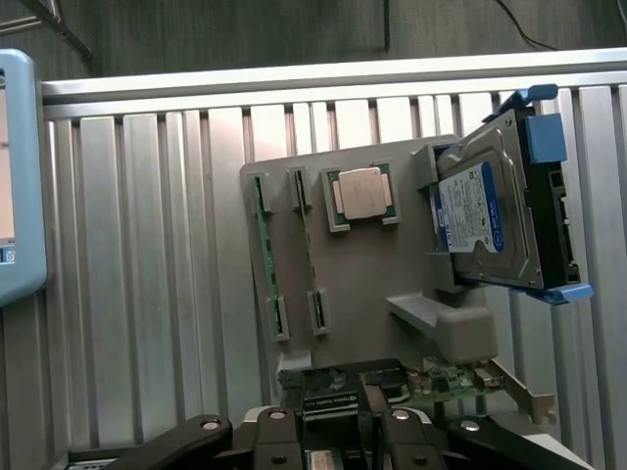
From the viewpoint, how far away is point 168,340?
1.166 feet

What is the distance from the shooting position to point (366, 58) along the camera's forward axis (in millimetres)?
1237

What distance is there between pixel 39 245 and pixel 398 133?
33.5 cm

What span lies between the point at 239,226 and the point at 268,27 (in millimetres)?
1115

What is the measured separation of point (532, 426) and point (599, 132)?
0.285m

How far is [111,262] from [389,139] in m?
0.285

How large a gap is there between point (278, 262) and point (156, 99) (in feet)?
0.634

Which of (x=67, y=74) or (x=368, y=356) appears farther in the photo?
(x=67, y=74)

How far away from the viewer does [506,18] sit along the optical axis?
4.116 feet

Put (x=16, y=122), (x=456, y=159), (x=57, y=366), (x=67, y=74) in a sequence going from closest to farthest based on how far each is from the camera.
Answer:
1. (x=456, y=159)
2. (x=16, y=122)
3. (x=57, y=366)
4. (x=67, y=74)

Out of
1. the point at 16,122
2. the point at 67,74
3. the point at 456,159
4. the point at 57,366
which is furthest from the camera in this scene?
the point at 67,74

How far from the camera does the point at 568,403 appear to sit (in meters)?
0.364

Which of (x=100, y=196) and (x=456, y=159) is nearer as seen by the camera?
(x=456, y=159)

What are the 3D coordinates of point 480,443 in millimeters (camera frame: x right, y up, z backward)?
(38, -46, -87)

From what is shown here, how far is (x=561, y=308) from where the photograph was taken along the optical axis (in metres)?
0.368

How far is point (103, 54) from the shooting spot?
1.223 m

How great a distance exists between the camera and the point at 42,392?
0.349 meters

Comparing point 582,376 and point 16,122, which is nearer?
point 16,122

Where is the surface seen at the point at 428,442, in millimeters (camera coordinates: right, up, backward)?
(27, -47, -88)

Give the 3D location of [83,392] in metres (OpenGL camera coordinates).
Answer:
(-0.210, -0.140, -0.351)

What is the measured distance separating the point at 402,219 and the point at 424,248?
0.110 ft

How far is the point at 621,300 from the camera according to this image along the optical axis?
37.0 centimetres

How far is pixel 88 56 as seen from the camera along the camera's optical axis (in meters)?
1.211
